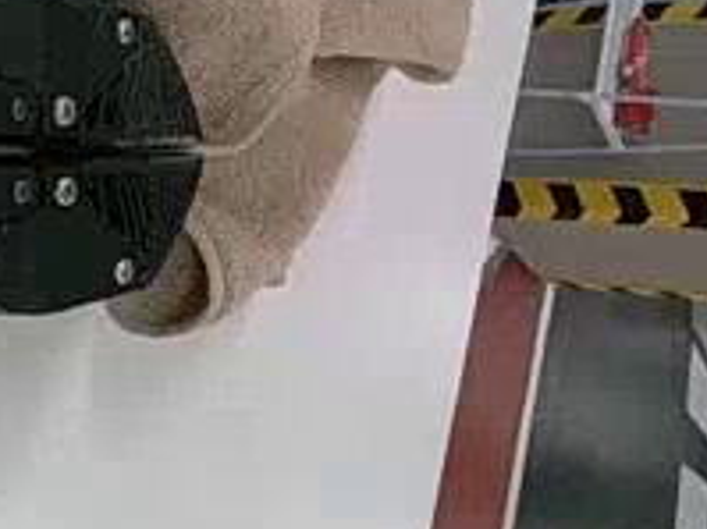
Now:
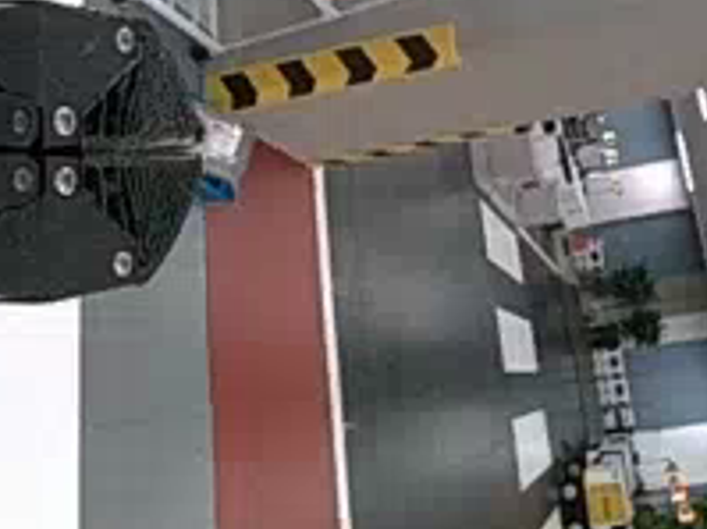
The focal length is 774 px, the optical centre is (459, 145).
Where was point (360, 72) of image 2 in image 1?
[633, 214]
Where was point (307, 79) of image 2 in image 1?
[575, 206]
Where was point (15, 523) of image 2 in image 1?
out of view
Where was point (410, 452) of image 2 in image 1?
out of view
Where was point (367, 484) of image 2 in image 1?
out of view
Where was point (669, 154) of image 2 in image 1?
out of view
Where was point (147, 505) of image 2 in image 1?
out of view
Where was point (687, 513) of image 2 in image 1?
out of view
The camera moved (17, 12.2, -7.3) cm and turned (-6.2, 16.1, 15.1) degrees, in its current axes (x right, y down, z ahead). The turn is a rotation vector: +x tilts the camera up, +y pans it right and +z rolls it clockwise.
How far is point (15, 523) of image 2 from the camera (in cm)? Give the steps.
In image 1: out of view, so can't triangulate
Depth ≈ 42.5 cm
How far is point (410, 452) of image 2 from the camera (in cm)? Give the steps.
In image 1: out of view, so can't triangulate
Depth ≈ 363.2 cm
